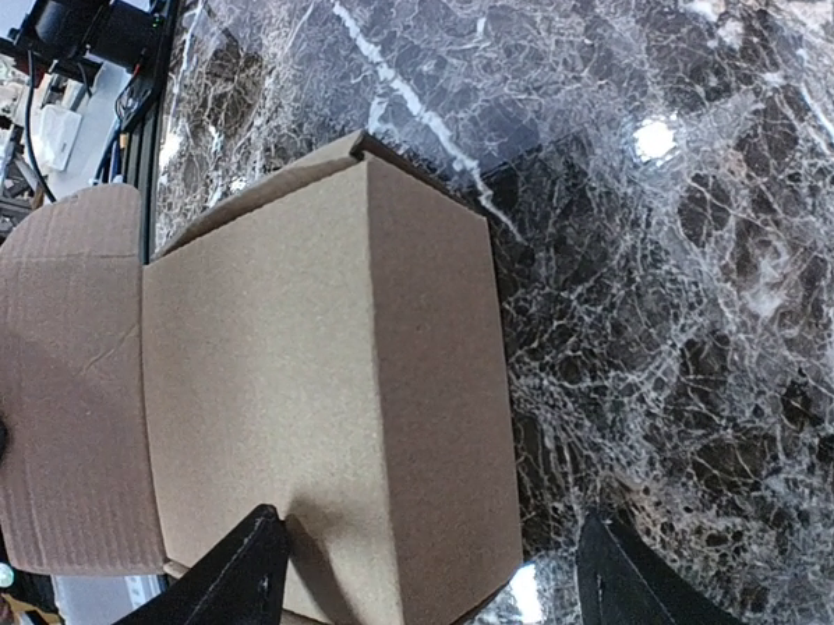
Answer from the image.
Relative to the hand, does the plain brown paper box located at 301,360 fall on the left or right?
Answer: Left
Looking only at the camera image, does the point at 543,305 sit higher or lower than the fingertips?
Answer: Higher
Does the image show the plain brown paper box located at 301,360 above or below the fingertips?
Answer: Above
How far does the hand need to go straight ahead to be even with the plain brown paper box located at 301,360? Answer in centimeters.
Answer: 2.1 cm
